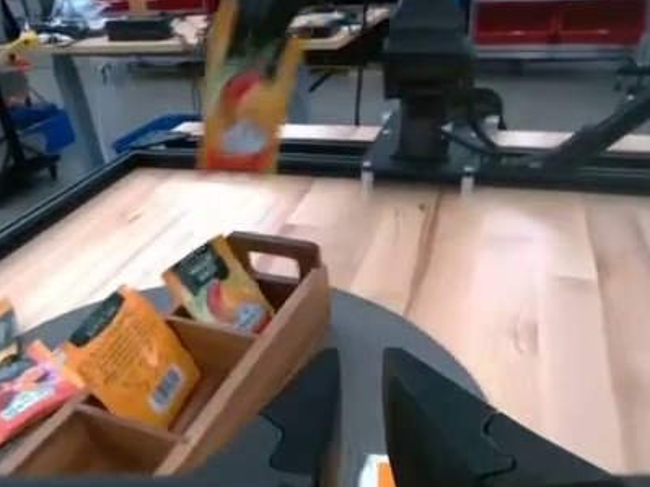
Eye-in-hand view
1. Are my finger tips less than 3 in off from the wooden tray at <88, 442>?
nope
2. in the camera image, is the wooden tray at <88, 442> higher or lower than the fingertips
lower
